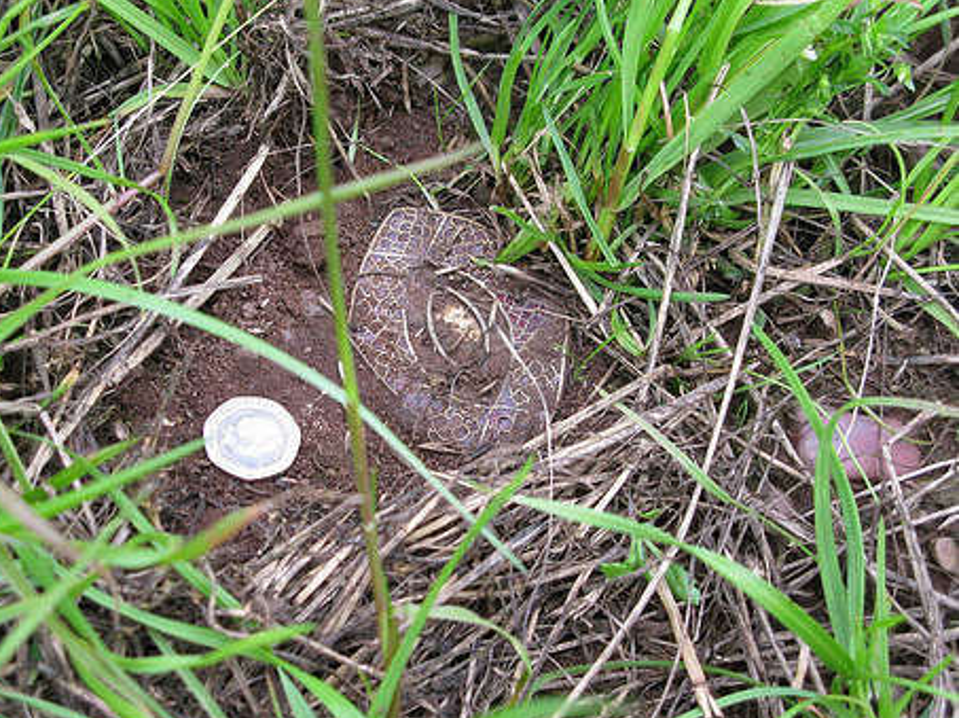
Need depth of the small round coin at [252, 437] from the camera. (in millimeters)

Approximately 289 mm.

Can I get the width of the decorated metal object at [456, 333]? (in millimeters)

Approximately 41 mm.

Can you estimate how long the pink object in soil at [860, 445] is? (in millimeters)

Approximately 29 mm.

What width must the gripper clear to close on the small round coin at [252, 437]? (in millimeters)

Approximately 21 mm.

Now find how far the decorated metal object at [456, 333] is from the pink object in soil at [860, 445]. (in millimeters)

Approximately 96 mm.

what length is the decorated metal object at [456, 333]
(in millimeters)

Approximately 60 mm.

